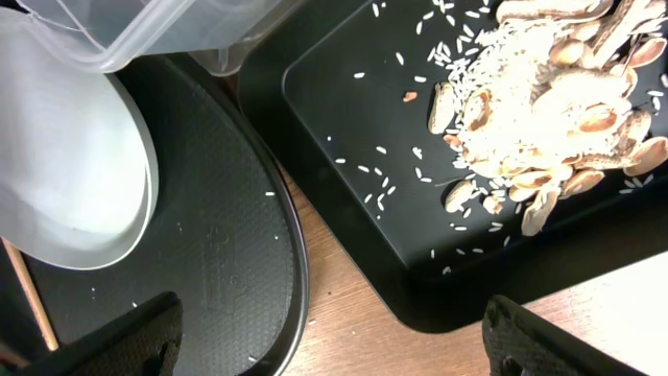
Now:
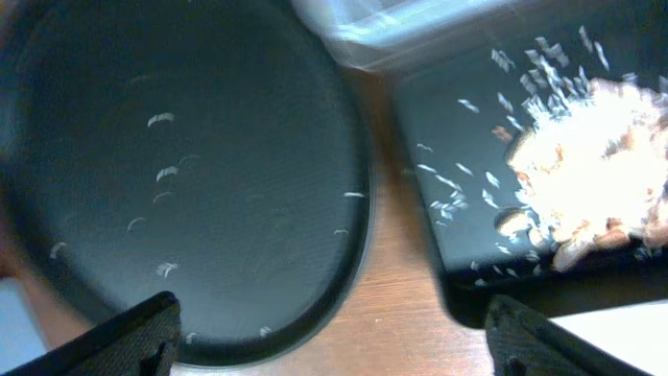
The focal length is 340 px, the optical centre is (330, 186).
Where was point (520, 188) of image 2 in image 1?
[457, 156]
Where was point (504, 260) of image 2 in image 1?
[466, 239]
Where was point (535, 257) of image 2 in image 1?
[499, 225]
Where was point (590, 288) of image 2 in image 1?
[566, 252]
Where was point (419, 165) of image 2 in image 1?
[336, 161]
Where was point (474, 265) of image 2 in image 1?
[435, 254]
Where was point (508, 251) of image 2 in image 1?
[466, 228]
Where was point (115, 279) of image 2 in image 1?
hidden
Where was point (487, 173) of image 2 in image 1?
[415, 149]
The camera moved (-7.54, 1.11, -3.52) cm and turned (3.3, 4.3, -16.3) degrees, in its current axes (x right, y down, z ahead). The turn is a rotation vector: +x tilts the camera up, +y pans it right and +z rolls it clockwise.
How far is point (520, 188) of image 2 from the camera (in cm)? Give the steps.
Match in image 1: (457, 156)
Lens distortion: small
With the camera's turn undone = (457, 156) rotated by (-3.3, -4.3, 16.3) degrees = (429, 208)
Shift in x = 429 - 520 = -91 px
Pixels from centre = 429 - 330 = 99 px
Depth = (focal length · move right - pixels from centre · move ahead) / shift = (340 · (-7.54) - 99 · (-3.52)) / (-91) = (-2563.6 - (-348.48)) / (-91) = -2215.12 / (-91) = 24.3 cm
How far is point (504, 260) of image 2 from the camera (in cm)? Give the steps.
Match in image 1: (466, 239)
Lens distortion: small
With the camera's turn undone = (466, 239) rotated by (-3.3, -4.3, 16.3) degrees = (417, 290)
Shift in x = 417 - 504 = -87 px
Pixels from centre = 417 - 330 = 87 px
Depth = (focal length · move right - pixels from centre · move ahead) / shift = (340 · (-7.54) - 87 · (-3.52)) / (-87) = (-2563.6 - (-306.24)) / (-87) = -2257.36 / (-87) = 25.9 cm
